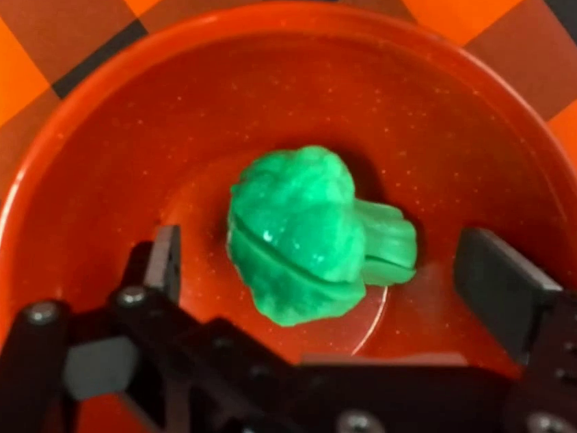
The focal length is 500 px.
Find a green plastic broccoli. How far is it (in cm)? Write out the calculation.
Position in the image: (319, 242)
Edges: (274, 152), (354, 305)
Apparent size = √((354 - 274)² + (305 - 152)²) = 173 px
Physical size ≈ 4.9 cm
Distance from the camera = focal length · physical size / apparent size = 500 · 4.9 / 173 = 14.2 cm
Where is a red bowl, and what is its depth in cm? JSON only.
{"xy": [271, 76], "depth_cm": 14.8}
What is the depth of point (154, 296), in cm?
11.5
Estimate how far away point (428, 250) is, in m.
0.172
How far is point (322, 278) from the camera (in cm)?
13.4
